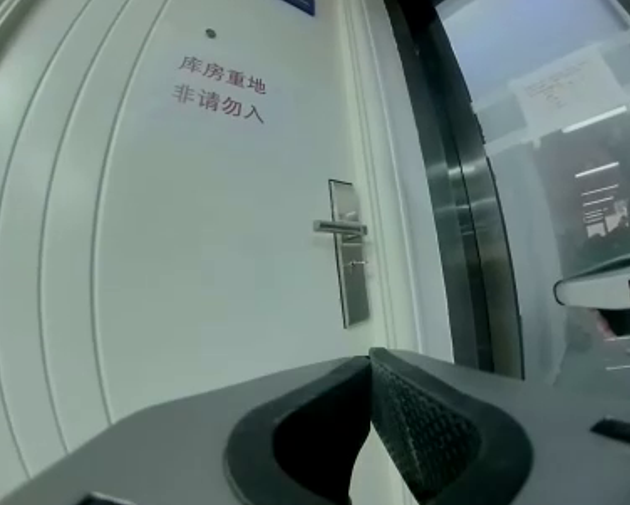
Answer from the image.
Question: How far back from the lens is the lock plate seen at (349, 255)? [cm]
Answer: 56.0

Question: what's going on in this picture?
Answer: a gripper with dark fingers is in front of a closed white door that has red chinese writing and a metal handle, with a glass panel off to the right.

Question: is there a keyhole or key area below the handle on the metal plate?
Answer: yes, there's a lock with what looks like a key or small knob below the handle.

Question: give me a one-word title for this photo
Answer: door

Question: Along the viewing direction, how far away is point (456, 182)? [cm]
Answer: 75.5

